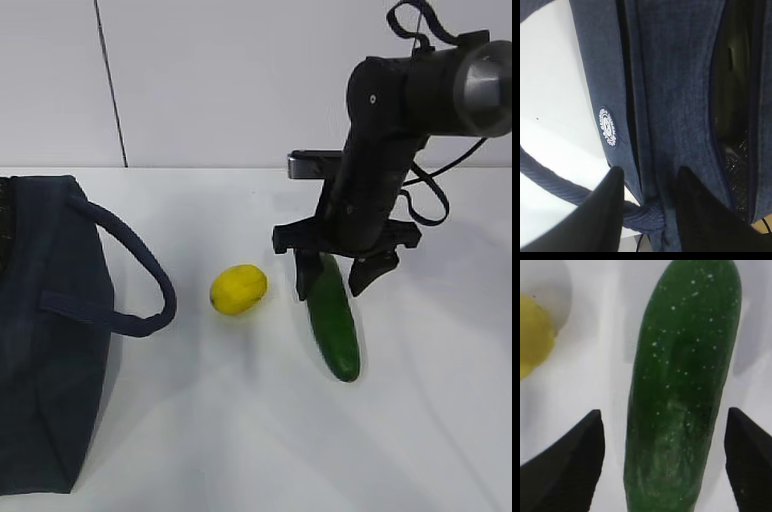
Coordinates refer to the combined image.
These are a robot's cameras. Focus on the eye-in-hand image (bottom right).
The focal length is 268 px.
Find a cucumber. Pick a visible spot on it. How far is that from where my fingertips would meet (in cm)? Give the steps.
Where the fingertips would meet: pixel (663, 427), depth: about 12.1 cm
Cucumber: pixel (681, 386), depth: about 11.3 cm
Forward = object depth - fingertip depth = 11.3 - 12.1 = -0.8 cm
Right of the fingertips: about 0.8 cm
Down from the fingertips: about -1.9 cm
Total distance = sqrt(forward^2 + right^2 + down^2) = sqrt((-0.8)^2 + 0.8^2 + (-1.9)^2) = 2.2 cm
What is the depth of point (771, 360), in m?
0.146
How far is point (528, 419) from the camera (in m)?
0.174
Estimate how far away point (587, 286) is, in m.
0.145
